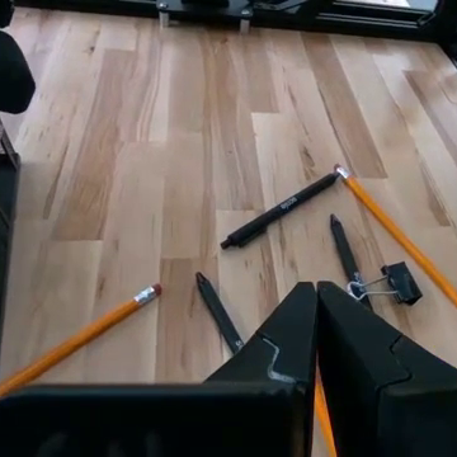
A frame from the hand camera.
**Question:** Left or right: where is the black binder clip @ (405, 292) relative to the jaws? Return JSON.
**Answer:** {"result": "right"}

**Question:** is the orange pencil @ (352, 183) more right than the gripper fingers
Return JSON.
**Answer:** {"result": true}

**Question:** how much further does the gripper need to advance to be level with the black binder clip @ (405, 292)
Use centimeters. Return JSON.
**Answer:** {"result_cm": 19}

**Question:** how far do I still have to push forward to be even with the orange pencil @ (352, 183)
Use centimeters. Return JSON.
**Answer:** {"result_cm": 30}

